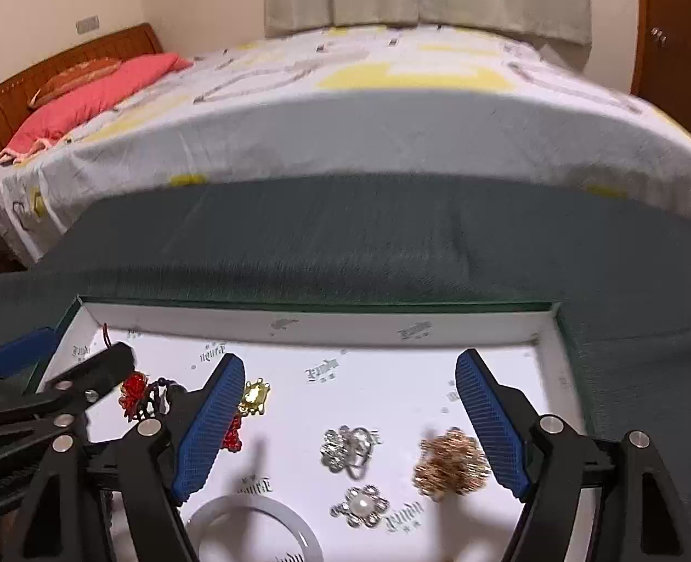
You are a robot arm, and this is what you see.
- the small gold charm at pixel [254, 395] depth from viewpoint: 17.3 centimeters
- camera-to-silver brooch at pixel [349, 447] distance: 15.0 centimeters
- pixel [412, 447] vs pixel [242, 158] closest: Pixel [412, 447]
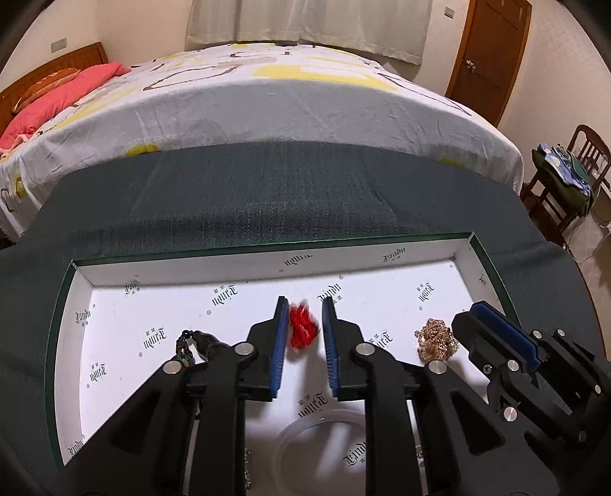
- the red tassel charm at pixel [304, 332] depth from viewpoint: 13.1 centimeters
- camera-to-bed at pixel [267, 107] distance: 30.5 centimeters
- pixel [398, 144] vs the green-rimmed tray at pixel [267, 250] closest: The green-rimmed tray at pixel [267, 250]
